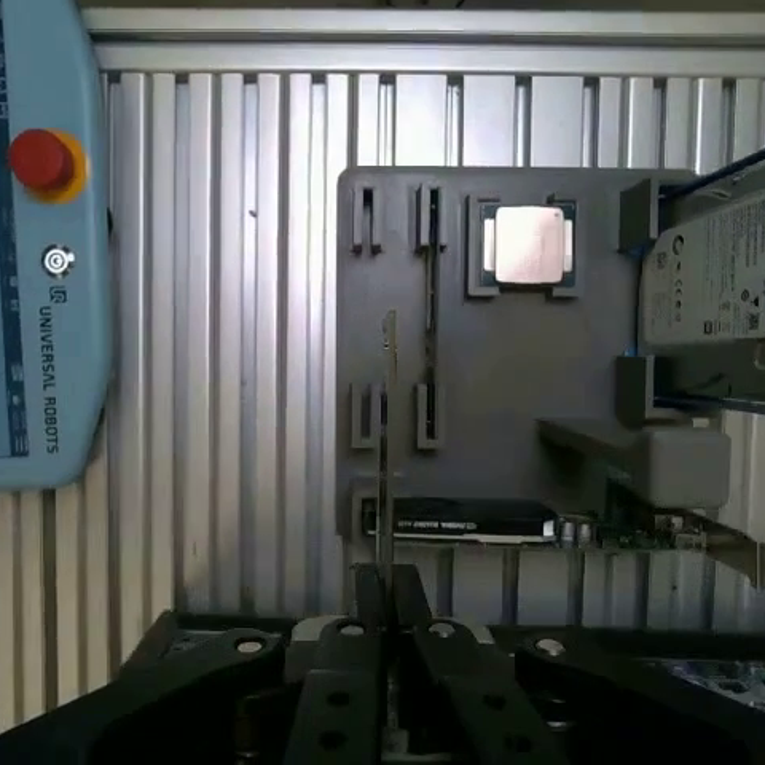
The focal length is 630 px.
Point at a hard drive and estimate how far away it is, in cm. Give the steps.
Pixel: (741, 325)
Opposite edges: (741, 172), (741, 407)
Size in pixels = 407 − 172 = 235 px
Actual size ≈ 10.0 cm
Depth = focal length × actual size / size in pixels = 630 × 10.0 / 235 = 26.8 cm
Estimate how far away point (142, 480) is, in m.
0.38
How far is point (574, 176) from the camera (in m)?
0.36
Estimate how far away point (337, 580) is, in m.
0.38
